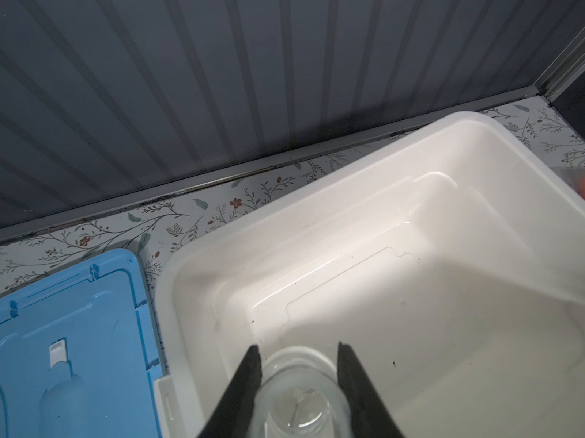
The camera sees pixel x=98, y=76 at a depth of 280 millimetres.
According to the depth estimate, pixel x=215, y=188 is 415 millimetres from the camera.
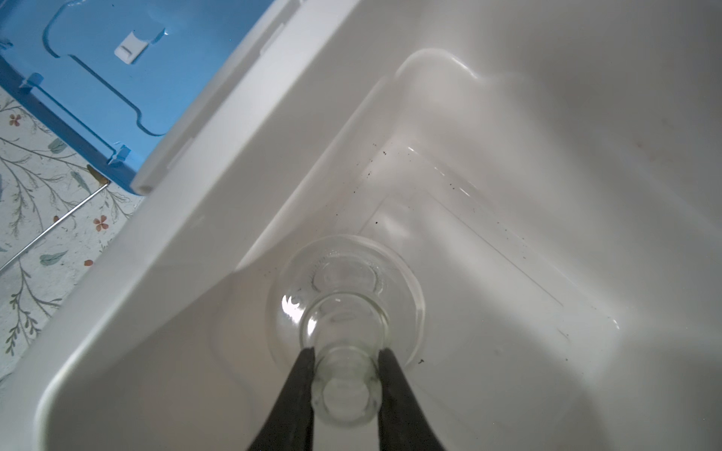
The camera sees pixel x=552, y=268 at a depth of 232 millimetres.
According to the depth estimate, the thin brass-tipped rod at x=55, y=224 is 238 millimetres from the camera.
